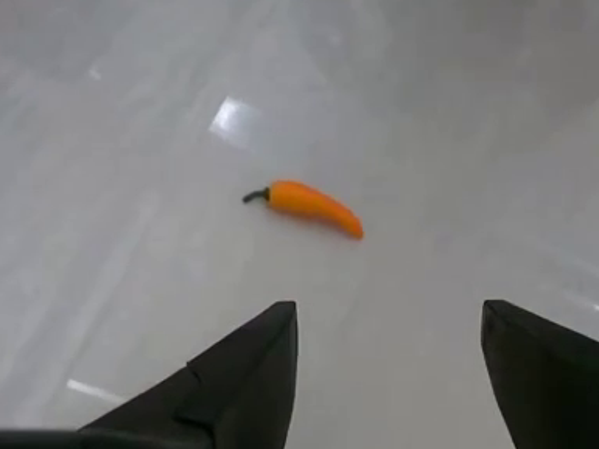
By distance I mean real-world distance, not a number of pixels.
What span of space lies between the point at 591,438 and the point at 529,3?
373mm

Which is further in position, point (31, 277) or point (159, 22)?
point (159, 22)

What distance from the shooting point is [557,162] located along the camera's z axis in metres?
0.311

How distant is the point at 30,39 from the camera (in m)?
0.252

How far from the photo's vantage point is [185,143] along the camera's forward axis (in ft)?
0.830

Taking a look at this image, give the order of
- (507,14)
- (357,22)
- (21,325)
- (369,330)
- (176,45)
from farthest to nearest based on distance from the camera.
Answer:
(507,14), (357,22), (176,45), (369,330), (21,325)

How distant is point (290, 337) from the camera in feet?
0.307

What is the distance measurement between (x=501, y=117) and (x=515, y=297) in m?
0.117

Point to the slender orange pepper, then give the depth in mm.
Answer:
[311,205], 251 mm

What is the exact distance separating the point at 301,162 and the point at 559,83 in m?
0.203

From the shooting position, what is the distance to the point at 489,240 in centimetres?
27.8

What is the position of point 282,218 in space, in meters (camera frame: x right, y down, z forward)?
(-0.008, -0.003, 0.252)

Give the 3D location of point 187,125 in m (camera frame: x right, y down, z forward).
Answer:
(-0.055, -0.049, 0.257)

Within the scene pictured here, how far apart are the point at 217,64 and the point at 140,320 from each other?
5.46 inches

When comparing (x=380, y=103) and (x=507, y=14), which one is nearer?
(x=380, y=103)

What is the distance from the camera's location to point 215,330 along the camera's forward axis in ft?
0.740

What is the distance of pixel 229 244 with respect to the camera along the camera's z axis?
0.789ft

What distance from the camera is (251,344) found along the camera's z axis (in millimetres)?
83
